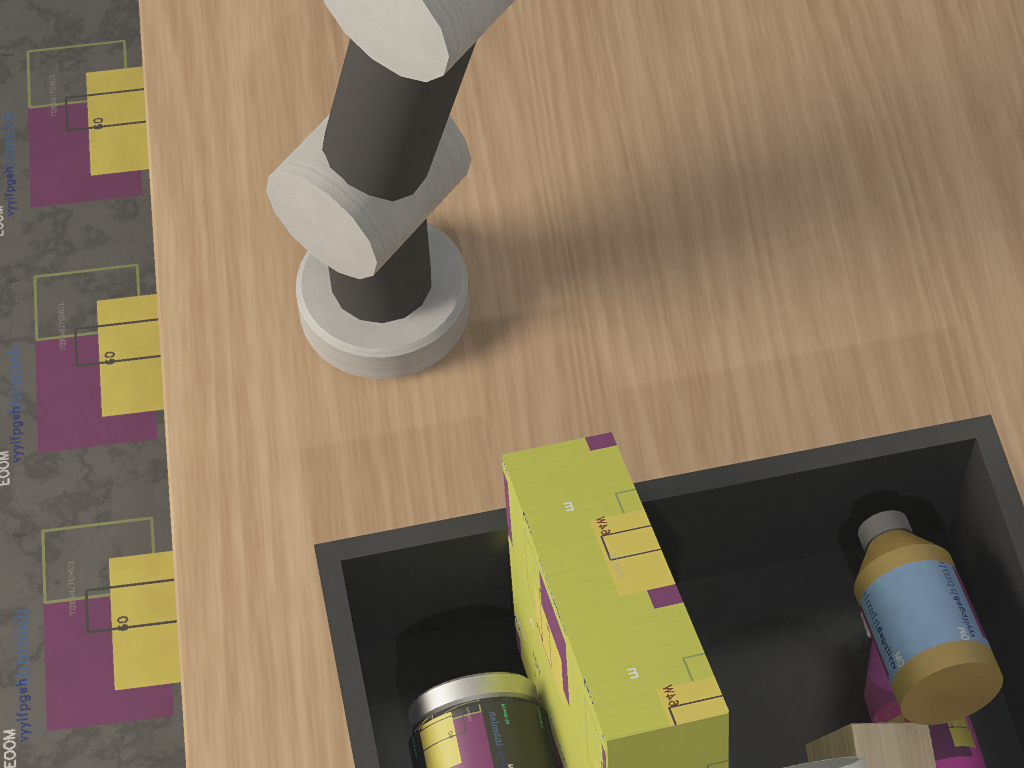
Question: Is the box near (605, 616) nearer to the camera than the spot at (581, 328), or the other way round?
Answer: The box near (605, 616) is closer.

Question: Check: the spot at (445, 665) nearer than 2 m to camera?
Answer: yep

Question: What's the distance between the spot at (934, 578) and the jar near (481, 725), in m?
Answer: Roughly 0.27 m.

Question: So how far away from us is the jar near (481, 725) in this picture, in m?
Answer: Somewhere near 1.32 m.

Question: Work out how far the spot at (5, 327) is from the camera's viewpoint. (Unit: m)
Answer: It's about 2.64 m away.

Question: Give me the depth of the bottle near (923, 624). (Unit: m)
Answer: The bottle near (923, 624) sits about 1.32 m away.

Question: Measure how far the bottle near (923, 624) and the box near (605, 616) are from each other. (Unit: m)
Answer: About 0.20 m.

